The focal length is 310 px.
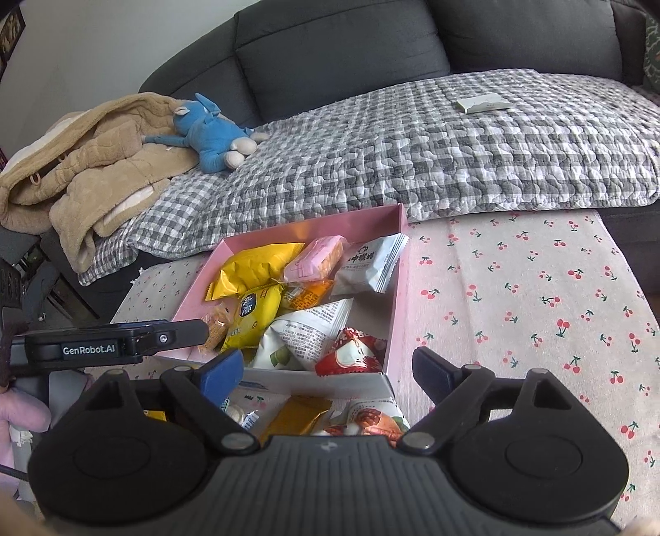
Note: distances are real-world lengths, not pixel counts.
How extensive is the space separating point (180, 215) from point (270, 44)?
1.873 ft

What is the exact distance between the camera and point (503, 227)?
0.302 metres

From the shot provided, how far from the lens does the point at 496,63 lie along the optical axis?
53.9 centimetres

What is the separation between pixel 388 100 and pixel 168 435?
693 millimetres

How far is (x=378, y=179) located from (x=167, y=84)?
3.299ft

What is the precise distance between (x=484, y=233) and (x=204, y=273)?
345 mm

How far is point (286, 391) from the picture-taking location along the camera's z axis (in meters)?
0.246

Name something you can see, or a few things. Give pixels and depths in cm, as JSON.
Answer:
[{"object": "tan blanket", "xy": [83, 173], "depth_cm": 66.5}, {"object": "pink box", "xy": [398, 305], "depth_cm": 23.5}, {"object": "pink wafer pack", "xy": [316, 260], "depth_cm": 29.7}, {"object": "red packet", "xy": [351, 355], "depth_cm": 20.5}]

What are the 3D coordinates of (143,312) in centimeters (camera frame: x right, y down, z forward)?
(-31.2, 5.5, 45.4)

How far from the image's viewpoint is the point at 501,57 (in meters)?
0.521

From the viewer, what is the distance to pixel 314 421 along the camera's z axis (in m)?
0.222

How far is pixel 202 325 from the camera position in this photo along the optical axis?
199 millimetres

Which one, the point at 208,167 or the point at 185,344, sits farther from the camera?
the point at 208,167

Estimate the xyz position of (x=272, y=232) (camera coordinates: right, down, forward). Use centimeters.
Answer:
(-6.9, -6.0, 38.4)

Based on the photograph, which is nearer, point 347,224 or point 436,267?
point 436,267

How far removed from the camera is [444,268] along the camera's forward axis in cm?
29.3

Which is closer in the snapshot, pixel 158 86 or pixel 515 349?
pixel 515 349

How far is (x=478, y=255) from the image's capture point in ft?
0.948
